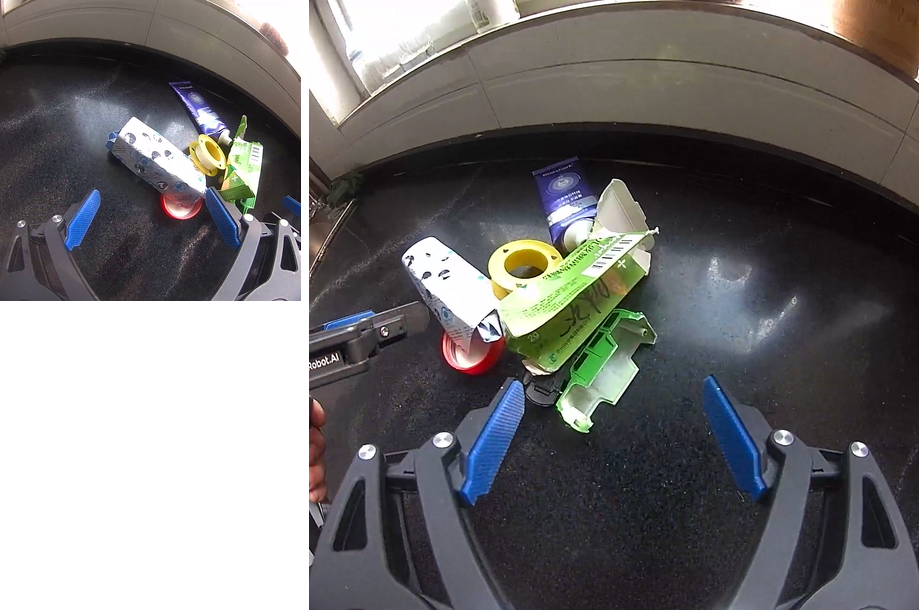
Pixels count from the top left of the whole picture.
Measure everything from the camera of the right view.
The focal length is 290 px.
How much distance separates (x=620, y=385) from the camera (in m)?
0.181

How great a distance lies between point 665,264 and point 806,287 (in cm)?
11.9

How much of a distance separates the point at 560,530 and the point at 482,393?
11.7cm

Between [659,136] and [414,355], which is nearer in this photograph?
[414,355]

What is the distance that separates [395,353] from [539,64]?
32.2cm

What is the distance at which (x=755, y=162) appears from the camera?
228mm

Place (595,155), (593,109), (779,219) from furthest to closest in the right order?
(595,155)
(593,109)
(779,219)

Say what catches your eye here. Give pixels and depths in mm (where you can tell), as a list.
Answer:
- flattened green cardboard box (571, 291): 156 mm
- rigid green plastic toy shell (607, 371)

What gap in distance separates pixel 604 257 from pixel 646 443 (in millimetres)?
120

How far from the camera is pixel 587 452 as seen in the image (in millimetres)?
169

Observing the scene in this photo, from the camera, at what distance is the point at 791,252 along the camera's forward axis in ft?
0.687

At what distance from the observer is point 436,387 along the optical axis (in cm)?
20.2

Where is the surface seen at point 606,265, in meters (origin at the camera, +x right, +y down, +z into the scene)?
(-0.004, -0.022, 0.161)

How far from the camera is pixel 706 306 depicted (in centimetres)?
20.1

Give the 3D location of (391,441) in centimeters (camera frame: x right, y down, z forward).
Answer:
(-20.6, 12.6, 18.4)

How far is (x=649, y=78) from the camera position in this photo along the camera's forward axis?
0.200 metres

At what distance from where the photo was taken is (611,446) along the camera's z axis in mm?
169

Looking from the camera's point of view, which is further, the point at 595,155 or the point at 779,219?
the point at 595,155
